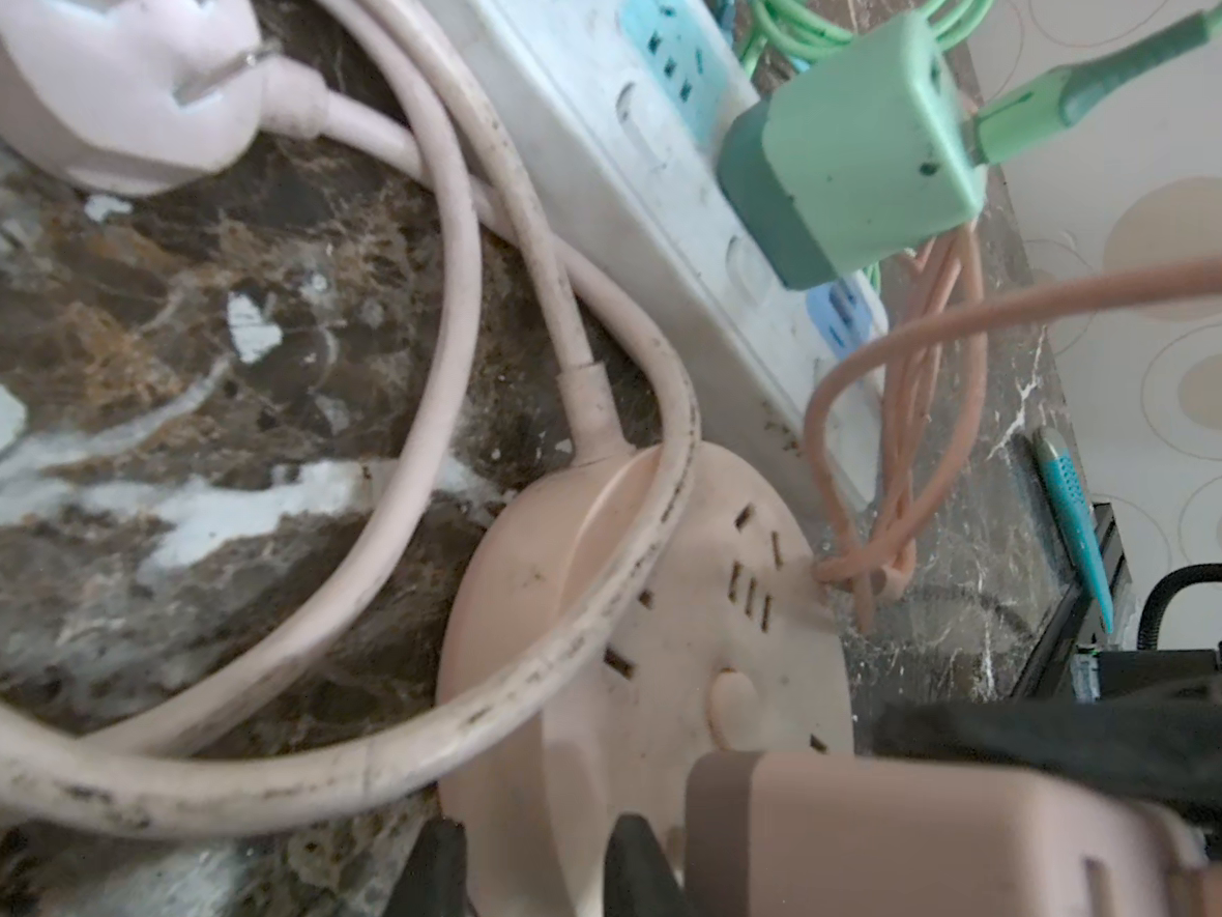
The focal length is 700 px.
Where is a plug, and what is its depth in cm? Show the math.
Pixel: (854, 172)
Endpoints: (807, 71), (897, 251)
Size in the image = √((897 − 807)² + (251 − 71)²) = 201 px
Real size ≈ 4.3 cm
Distance from the camera = focal length × real size / size in the image = 700 × 4.3 / 201 = 15.0 cm
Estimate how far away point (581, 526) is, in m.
0.114
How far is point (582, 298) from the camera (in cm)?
15.4
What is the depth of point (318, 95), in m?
0.116
